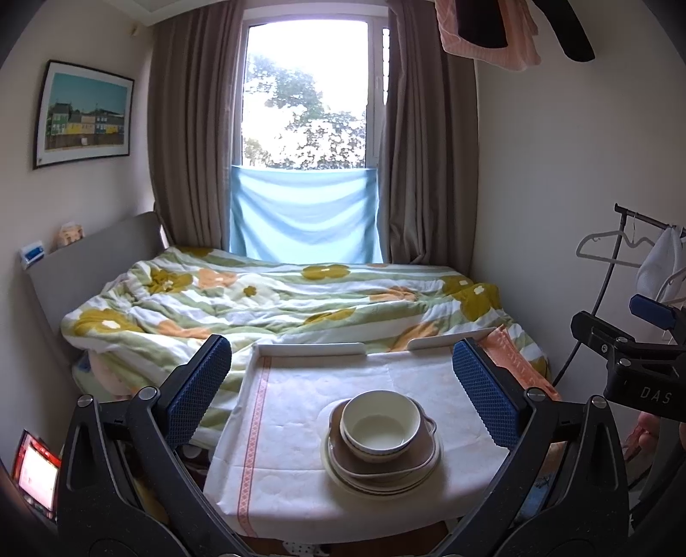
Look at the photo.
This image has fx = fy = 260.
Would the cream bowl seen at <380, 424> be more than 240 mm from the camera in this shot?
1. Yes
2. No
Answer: 1.
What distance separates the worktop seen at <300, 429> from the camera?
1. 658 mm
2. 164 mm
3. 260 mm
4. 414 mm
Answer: 4.
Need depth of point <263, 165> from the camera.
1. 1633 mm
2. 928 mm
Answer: 1.
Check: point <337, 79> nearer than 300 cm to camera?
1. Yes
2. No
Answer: 1.
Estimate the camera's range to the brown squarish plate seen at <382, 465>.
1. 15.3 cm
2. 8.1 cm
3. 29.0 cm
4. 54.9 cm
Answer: 3.
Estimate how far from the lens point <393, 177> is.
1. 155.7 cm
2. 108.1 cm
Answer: 1.
